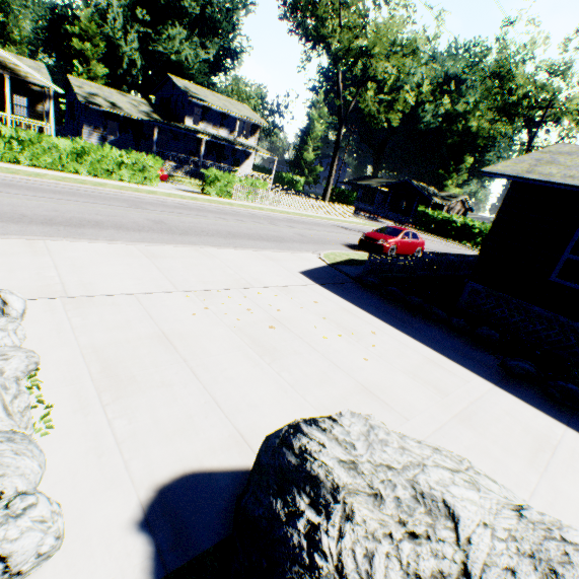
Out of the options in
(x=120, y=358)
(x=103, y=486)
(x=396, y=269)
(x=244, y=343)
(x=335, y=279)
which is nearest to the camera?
(x=103, y=486)

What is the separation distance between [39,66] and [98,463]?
39414mm

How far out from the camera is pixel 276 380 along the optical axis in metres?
5.09

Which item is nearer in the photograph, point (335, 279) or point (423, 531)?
point (423, 531)

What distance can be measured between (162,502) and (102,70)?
55.0 metres

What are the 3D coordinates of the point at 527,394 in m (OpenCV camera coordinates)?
(4.96, 2.20, 6.85)

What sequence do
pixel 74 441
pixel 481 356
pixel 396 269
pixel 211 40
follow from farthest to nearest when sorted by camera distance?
pixel 211 40, pixel 396 269, pixel 481 356, pixel 74 441

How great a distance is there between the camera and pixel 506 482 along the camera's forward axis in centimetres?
431

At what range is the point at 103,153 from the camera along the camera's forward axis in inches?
738

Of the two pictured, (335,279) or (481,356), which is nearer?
(481,356)

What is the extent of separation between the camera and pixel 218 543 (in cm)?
274

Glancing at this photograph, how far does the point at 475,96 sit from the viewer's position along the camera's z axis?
6665cm

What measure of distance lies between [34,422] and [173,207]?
1496cm

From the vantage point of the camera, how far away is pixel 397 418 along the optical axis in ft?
16.4

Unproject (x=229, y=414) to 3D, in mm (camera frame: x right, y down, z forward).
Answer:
(-780, 1619, 4161)

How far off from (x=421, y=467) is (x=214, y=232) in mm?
12376

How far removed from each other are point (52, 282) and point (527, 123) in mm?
55800

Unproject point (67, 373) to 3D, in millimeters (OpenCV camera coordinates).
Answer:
(-2859, 1085, 4087)

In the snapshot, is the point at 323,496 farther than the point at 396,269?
No

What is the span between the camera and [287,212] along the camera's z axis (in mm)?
26334

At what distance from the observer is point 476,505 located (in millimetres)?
2249

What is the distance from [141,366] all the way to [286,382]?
2.17m

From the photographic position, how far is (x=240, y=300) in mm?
7666
